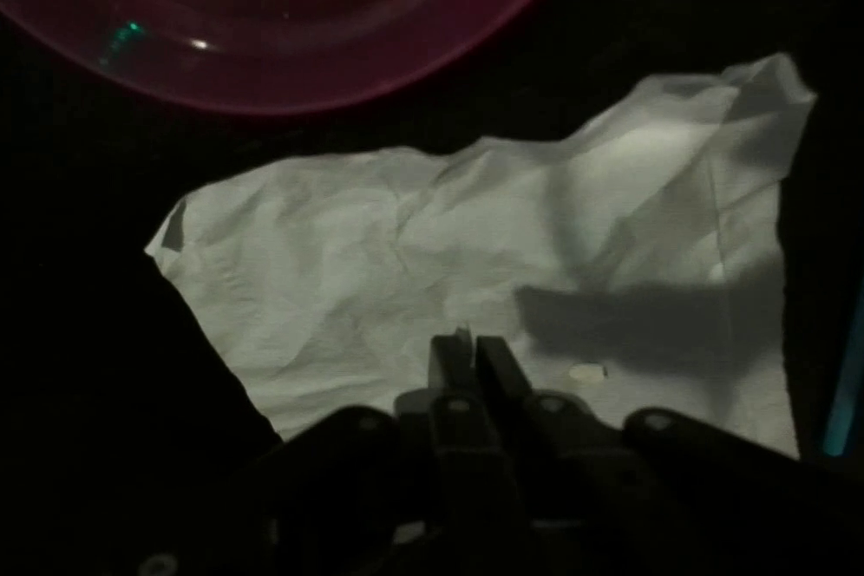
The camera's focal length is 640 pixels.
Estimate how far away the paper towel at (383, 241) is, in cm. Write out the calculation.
Actual size: about 20.5 cm
Endpoints: (156, 235), (782, 253)
Size in the image = sqrt((782 - 156)^2 + (253 - 235)^2) = 626 px
Depth = focal length * actual size / size in the image = 640 * 20.5 / 626 = 21.0 cm
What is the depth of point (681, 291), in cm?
21.1
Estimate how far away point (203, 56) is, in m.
0.173
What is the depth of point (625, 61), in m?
0.175
